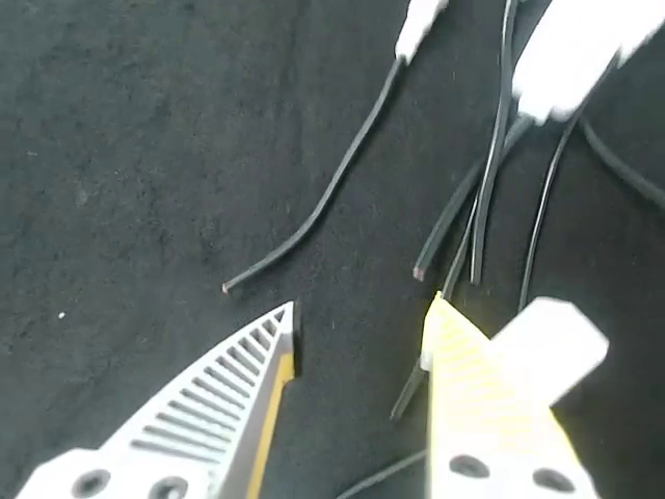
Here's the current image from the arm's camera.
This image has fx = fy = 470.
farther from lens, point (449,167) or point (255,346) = point (449,167)
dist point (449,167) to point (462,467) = 5.8 inches
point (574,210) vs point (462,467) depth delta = 4.8 inches
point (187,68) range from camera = 8.5 inches
